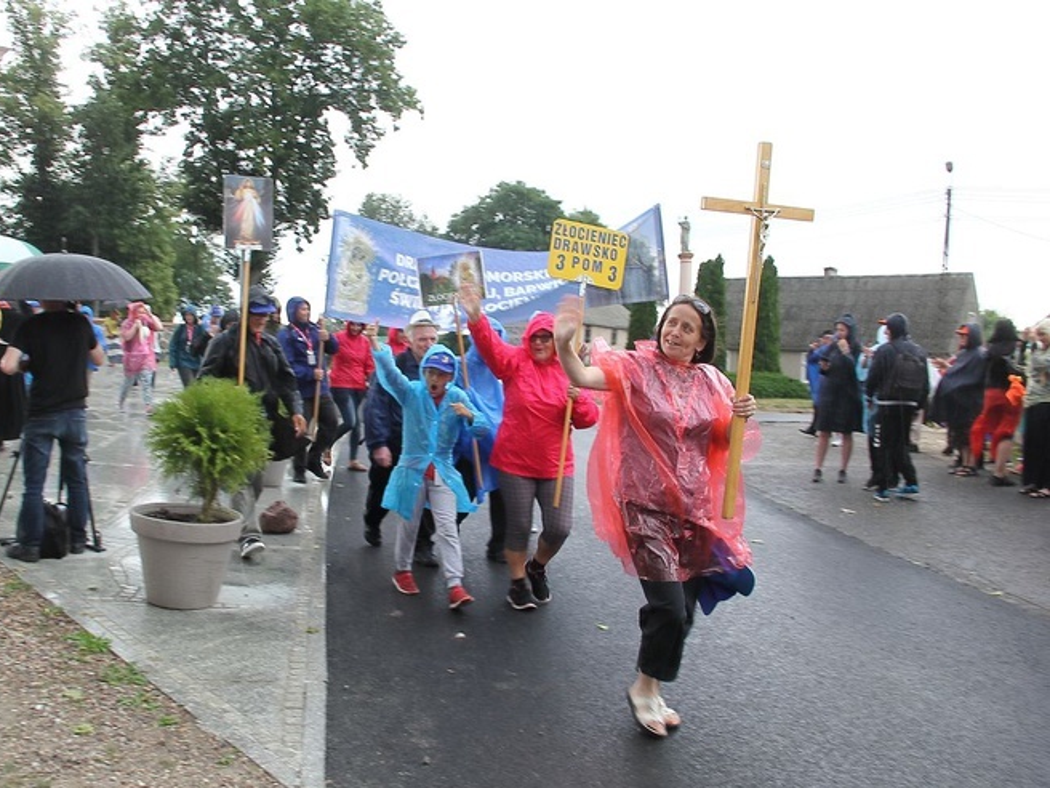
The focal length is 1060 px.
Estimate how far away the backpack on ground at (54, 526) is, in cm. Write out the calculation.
Endpoints: (55, 503), (54, 558)
Real span: about 36.4 cm
Span in the image = sqrt((55 - 54)^2 + (558 - 503)^2) = 55 px
Depth = focal length * real span / span in the image = 1060 * 36.4 / 55 = 701.5 cm
